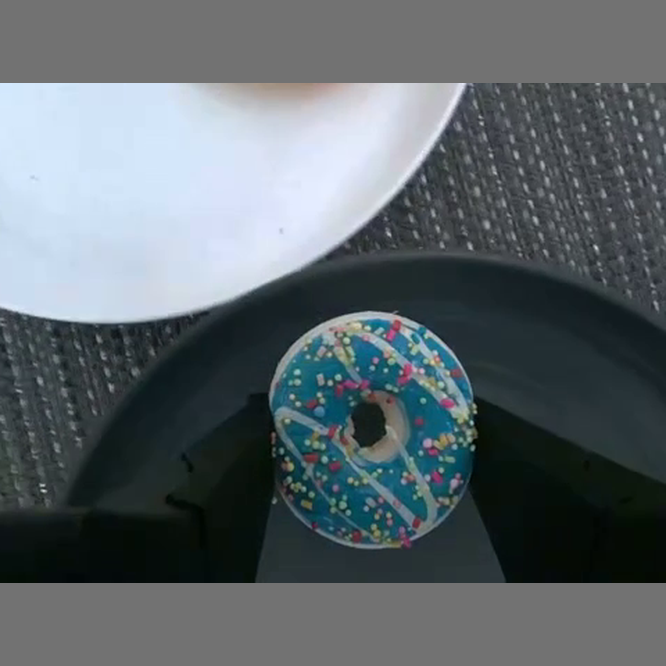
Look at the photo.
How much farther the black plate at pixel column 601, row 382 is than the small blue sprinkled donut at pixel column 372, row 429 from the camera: 30 mm.
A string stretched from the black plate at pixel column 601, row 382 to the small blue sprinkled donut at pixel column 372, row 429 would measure 71 mm.
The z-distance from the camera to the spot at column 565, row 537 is 67 mm.
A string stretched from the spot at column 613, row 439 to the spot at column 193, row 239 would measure 129 mm.
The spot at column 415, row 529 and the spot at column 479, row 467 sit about 18 mm from each other.
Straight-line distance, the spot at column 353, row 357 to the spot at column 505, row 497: 39 mm.
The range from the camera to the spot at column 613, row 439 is 125 mm.
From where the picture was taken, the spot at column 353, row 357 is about 90 mm away.
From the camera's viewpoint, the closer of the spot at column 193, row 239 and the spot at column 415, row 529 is the spot at column 415, row 529.
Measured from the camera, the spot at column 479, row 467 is 93 mm away.
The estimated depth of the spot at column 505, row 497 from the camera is 84 mm.
